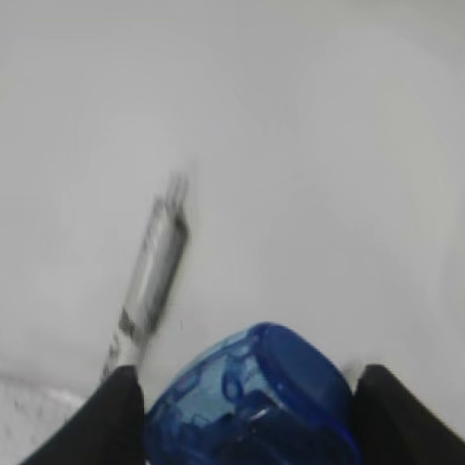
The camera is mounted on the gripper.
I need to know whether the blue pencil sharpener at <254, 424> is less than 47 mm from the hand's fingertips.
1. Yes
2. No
1
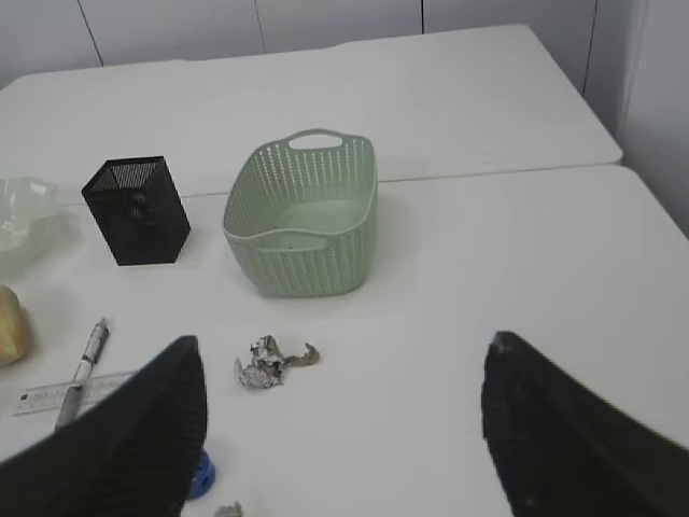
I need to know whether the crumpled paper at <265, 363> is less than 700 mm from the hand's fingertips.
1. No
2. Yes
2
